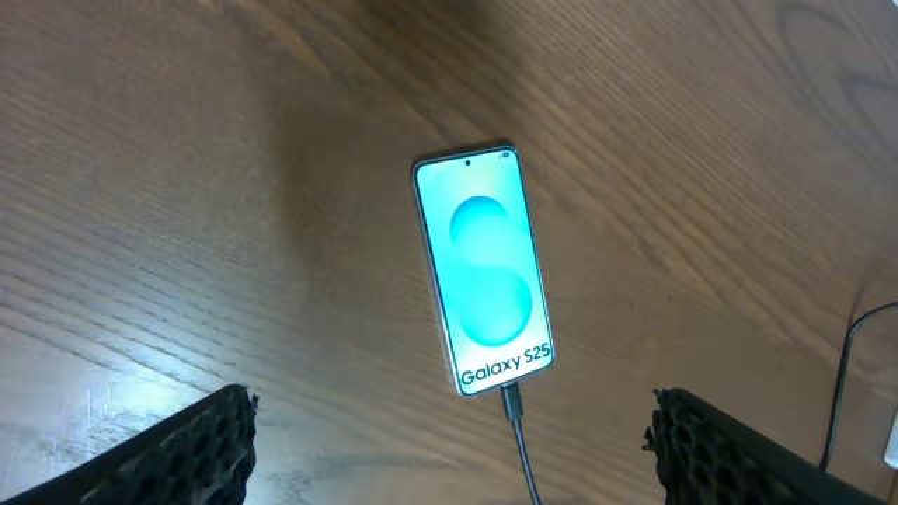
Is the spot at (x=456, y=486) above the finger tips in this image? No.
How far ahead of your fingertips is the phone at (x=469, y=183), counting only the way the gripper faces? Close to 19.2cm.
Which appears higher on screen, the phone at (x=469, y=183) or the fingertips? In the photo, the phone at (x=469, y=183) appears higher than the fingertips.
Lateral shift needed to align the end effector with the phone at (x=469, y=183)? It's 1.0cm to the right.
